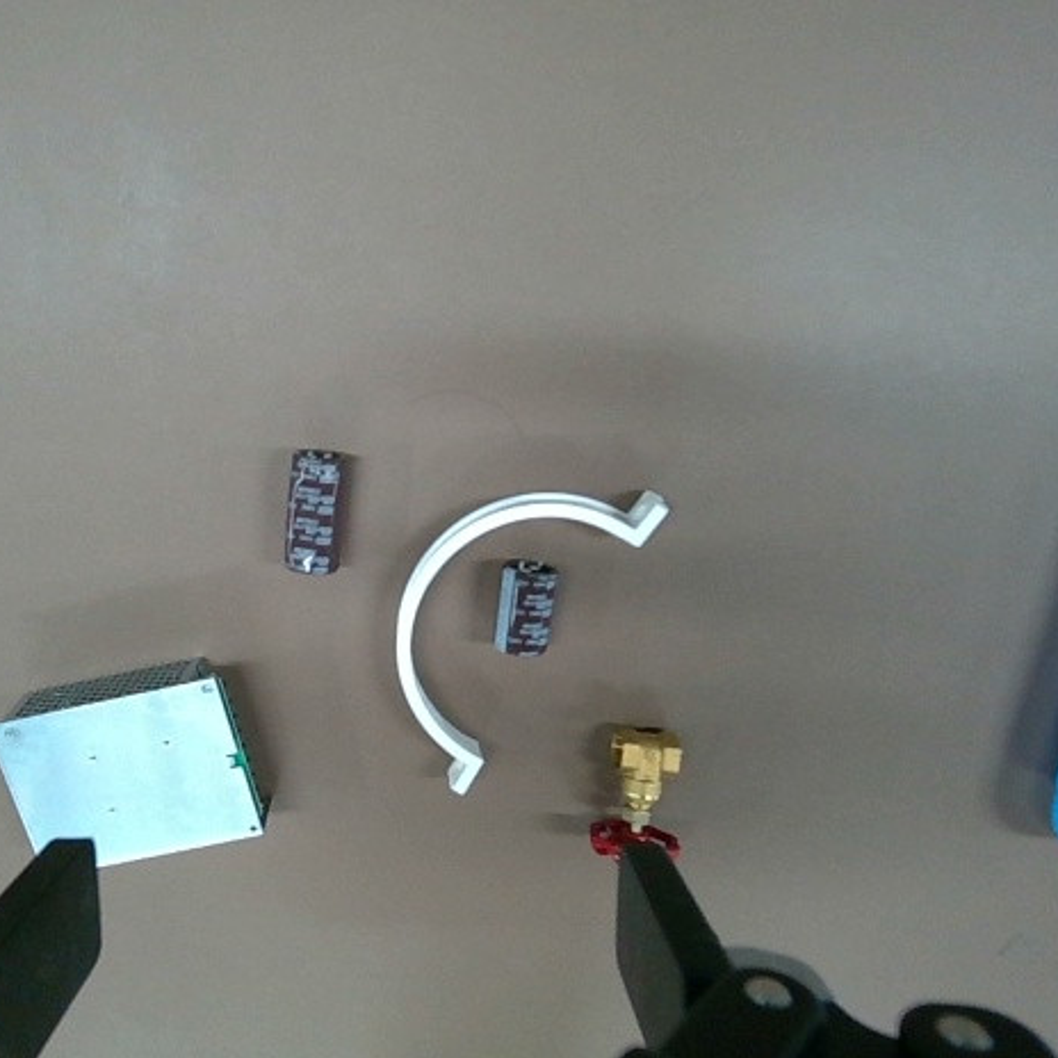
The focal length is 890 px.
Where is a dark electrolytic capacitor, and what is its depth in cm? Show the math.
Position in the image: (530, 582)
Edges: (520, 656), (532, 561)
Size in pixels = √((532 - 520)² + (656 - 561)²) = 96 px
Physical size ≈ 5.1 cm
Depth = focal length · physical size / size in pixels = 890 · 5.1 / 96 = 47.3 cm
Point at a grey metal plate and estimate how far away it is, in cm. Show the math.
Position in the image: (140, 774)
Edges: (17, 802), (243, 755)
Size in pixels = √((243 - 17)² + (802 - 755)²) = 231 px
Physical size ≈ 12.9 cm
Depth = focal length · physical size / size in pixels = 890 · 12.9 / 231 = 49.7 cm
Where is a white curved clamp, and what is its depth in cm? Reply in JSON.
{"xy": [630, 525], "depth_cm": 46.1}
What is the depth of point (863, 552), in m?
0.492
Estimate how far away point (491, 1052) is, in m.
0.582
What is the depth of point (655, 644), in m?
0.505
